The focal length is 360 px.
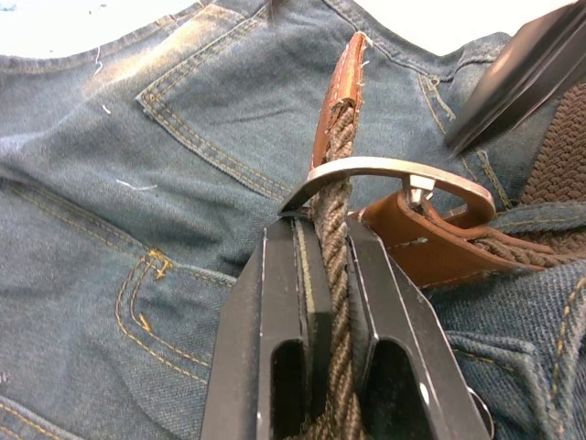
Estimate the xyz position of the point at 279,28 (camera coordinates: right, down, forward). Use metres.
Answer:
(-0.007, -0.113, 0.213)

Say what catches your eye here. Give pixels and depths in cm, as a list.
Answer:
- buckle [384, 174]: 7.2 cm
- belt [334, 183]: 7.6 cm

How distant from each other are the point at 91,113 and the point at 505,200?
19.0 cm

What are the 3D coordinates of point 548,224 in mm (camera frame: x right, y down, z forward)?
(72, 1, 99)

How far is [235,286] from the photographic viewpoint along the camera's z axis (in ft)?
0.216

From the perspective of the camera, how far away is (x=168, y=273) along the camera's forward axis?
0.149 m

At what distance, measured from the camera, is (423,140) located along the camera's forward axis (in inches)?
7.42

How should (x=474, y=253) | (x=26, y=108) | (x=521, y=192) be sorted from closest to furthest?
1. (x=474, y=253)
2. (x=521, y=192)
3. (x=26, y=108)

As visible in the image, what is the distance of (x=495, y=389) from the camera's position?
3.08 inches

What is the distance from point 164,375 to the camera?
0.390 ft

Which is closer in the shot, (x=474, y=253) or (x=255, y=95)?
(x=474, y=253)

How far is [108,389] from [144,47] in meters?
0.240

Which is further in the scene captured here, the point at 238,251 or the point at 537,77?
the point at 238,251

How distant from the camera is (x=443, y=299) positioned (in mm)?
96

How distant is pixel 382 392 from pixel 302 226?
3.5 centimetres

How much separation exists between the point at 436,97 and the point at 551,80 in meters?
0.107

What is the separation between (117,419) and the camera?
11.7cm

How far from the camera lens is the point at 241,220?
0.164m
